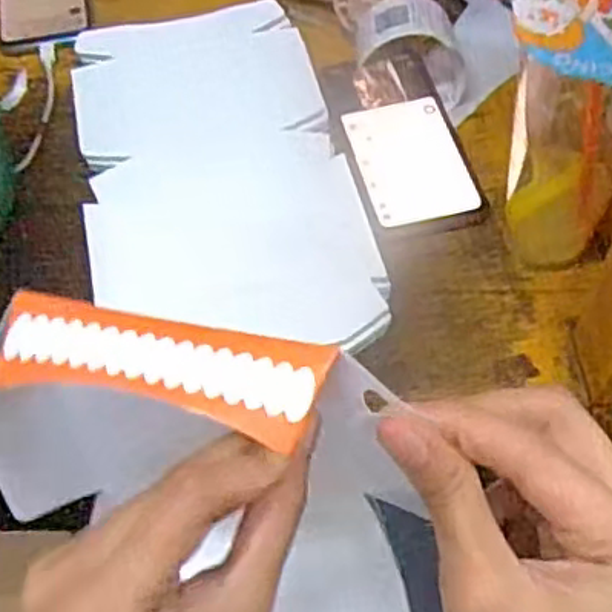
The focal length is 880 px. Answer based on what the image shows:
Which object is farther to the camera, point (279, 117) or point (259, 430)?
point (279, 117)

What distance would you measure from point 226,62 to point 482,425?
1.591 ft

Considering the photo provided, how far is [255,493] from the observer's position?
0.240 meters

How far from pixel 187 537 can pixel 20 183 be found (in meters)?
0.446

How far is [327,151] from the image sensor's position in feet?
2.028

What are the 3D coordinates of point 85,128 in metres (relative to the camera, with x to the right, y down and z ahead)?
(-0.161, -0.129, 0.636)

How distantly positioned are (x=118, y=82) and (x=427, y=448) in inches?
19.51

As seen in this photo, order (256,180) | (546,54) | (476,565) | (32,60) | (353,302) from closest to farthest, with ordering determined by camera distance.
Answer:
(476,565) < (546,54) < (353,302) < (256,180) < (32,60)

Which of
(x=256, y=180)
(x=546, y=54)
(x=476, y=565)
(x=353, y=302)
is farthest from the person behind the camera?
(x=256, y=180)

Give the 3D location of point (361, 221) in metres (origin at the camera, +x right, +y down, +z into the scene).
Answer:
(0.036, -0.056, 0.584)

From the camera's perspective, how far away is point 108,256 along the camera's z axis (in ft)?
1.873

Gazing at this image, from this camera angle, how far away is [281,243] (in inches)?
22.73

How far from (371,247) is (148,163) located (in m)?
0.172

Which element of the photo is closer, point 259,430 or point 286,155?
point 259,430

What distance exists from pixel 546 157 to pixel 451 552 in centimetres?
34.4

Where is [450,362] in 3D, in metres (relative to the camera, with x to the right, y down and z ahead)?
(0.088, 0.035, 0.542)

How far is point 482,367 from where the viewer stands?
0.541 meters

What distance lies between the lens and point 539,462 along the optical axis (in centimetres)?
25.2

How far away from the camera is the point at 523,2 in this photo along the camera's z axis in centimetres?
45.4

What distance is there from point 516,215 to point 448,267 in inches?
2.22

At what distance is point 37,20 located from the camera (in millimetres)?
705

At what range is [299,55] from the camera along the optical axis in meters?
0.671

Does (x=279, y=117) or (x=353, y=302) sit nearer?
(x=353, y=302)
